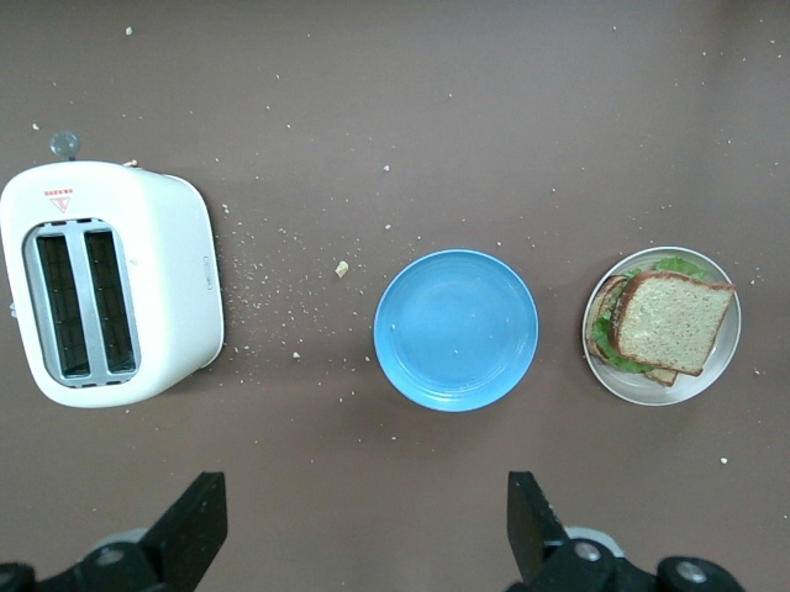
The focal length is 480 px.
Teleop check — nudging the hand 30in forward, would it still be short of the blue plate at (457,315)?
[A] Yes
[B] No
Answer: [B]
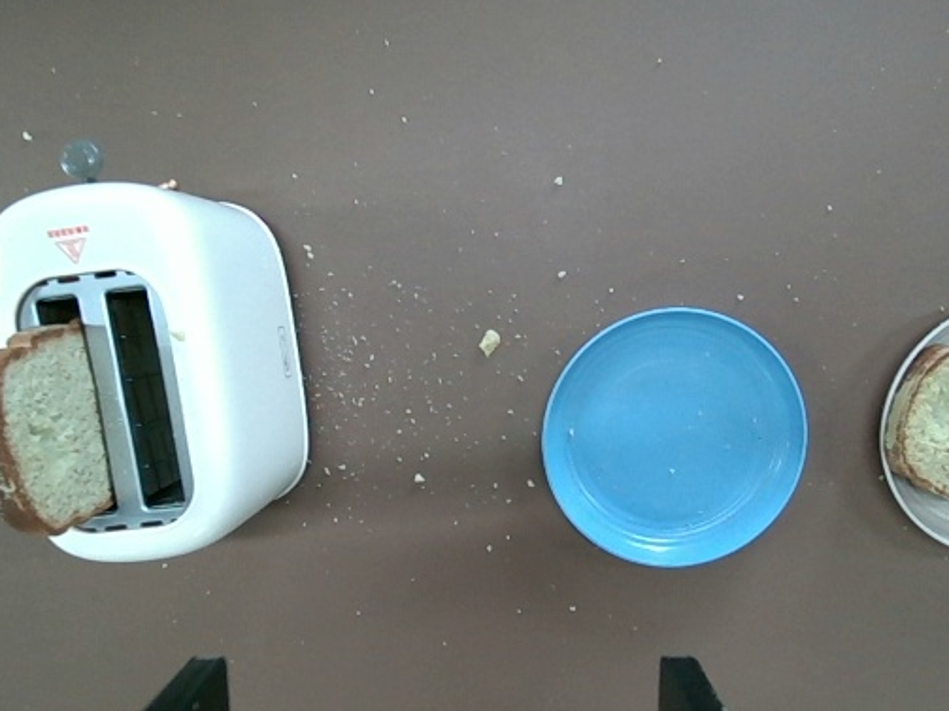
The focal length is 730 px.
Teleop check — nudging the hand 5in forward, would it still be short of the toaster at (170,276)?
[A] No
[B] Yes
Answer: [B]
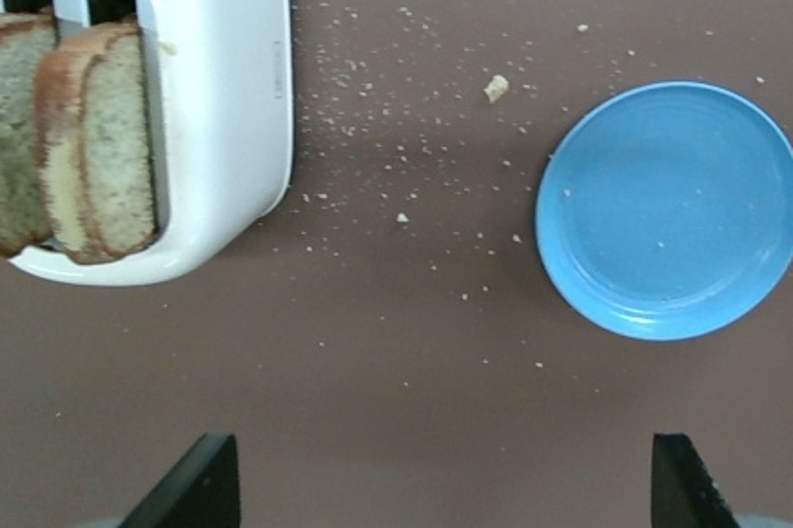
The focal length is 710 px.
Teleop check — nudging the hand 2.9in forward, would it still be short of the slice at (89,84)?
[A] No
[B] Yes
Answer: [B]
